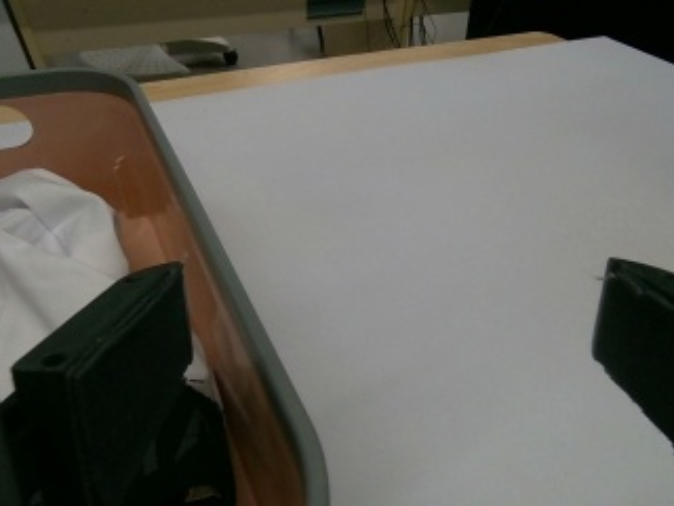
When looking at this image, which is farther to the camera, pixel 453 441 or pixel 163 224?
pixel 163 224

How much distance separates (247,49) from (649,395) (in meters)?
2.368

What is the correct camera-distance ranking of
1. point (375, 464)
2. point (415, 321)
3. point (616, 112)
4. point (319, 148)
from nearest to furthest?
1. point (375, 464)
2. point (415, 321)
3. point (319, 148)
4. point (616, 112)

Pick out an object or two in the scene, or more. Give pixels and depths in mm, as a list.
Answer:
- white desk (464,180): 344 mm
- white cloth (1,275): 183 mm

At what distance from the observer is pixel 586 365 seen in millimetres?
227

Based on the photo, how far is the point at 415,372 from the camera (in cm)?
21.9

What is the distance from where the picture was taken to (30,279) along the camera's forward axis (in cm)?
17.5

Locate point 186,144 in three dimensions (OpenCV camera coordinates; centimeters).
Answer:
(-11.8, -8.5, 36.0)

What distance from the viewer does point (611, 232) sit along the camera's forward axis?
0.307 metres

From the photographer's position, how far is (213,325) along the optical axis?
164 mm

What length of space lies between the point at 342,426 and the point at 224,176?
0.673 ft

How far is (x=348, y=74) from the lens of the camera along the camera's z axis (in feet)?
1.572

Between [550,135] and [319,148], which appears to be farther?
[550,135]

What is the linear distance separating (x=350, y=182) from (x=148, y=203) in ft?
0.453

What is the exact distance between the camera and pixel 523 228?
0.305 m

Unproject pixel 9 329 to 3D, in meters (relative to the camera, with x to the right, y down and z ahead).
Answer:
(-0.123, 0.029, 0.171)

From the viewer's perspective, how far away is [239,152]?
0.355 metres

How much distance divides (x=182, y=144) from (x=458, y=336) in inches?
10.10
